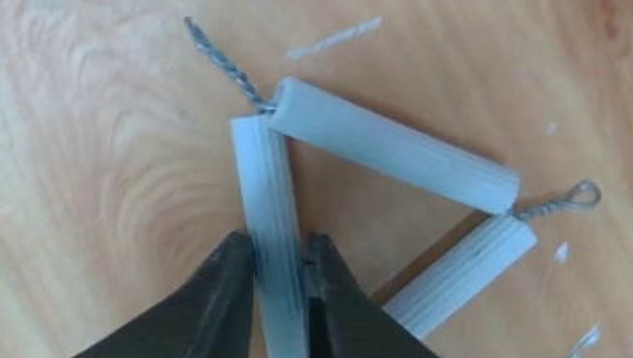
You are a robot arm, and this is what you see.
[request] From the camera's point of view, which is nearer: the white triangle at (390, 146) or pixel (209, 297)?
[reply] Pixel (209, 297).
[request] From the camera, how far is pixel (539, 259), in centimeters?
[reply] Approximately 16.3 centimeters.
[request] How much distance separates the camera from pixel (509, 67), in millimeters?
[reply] Approximately 156 millimeters.
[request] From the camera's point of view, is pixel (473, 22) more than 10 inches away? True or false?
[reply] False.
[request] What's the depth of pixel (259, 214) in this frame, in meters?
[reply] Approximately 0.148 meters.
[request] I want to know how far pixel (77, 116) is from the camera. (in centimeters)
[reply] Approximately 14.6 centimeters.
